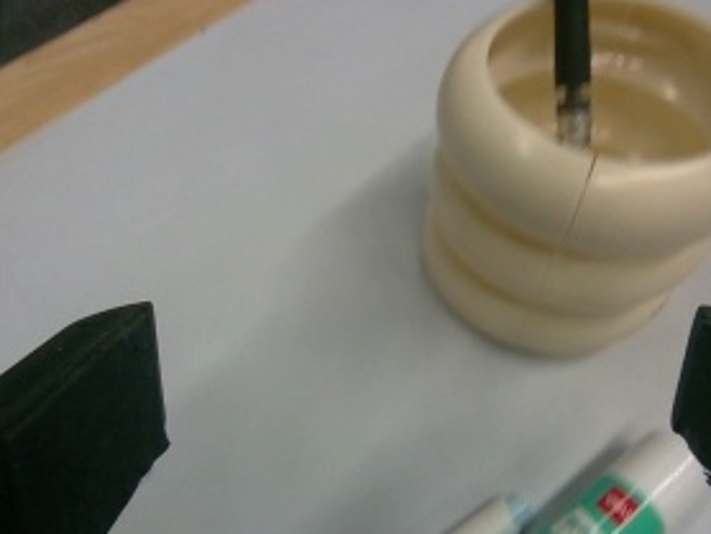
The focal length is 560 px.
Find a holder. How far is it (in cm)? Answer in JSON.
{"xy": [579, 244], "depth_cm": 16.0}
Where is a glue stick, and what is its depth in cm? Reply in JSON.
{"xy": [579, 530], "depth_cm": 17.1}
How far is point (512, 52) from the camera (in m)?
0.19
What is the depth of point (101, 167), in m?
0.28
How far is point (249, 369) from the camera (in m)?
0.23
